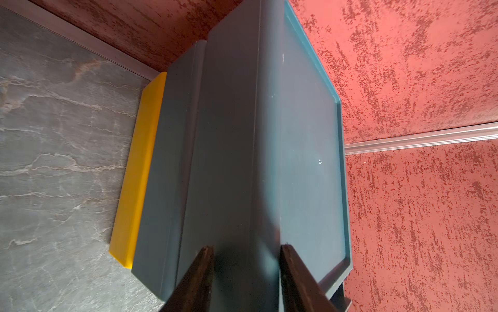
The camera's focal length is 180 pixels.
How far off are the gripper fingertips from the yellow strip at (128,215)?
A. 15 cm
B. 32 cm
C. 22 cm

A

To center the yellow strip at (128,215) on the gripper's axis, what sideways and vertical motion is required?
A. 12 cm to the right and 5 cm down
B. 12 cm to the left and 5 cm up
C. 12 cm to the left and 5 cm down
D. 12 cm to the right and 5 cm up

C

